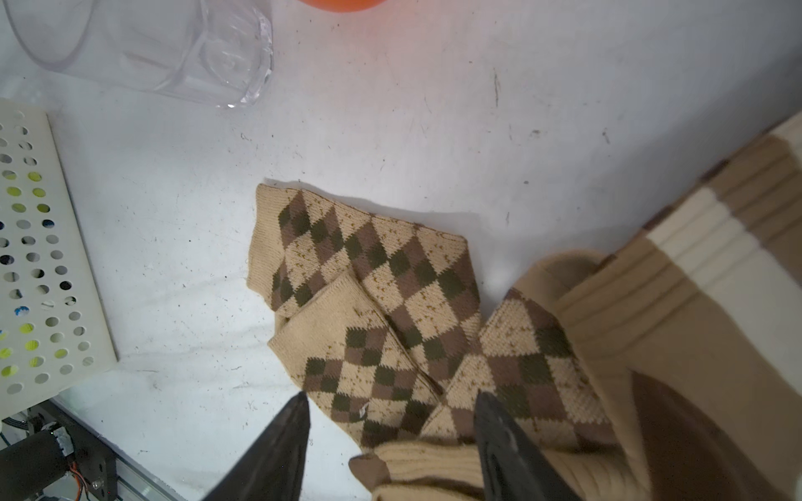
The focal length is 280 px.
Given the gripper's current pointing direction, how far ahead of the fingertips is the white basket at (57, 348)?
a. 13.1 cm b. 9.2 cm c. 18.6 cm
a.
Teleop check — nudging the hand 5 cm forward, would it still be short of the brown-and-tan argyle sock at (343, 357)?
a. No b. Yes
b.
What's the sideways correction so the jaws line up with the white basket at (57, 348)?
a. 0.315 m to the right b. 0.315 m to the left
b.
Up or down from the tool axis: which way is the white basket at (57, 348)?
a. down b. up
a.
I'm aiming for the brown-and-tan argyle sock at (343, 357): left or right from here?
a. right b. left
b.
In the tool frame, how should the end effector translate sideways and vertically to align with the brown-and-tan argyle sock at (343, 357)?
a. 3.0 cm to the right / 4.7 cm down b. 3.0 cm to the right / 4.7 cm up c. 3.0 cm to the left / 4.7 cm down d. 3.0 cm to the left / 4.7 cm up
c.
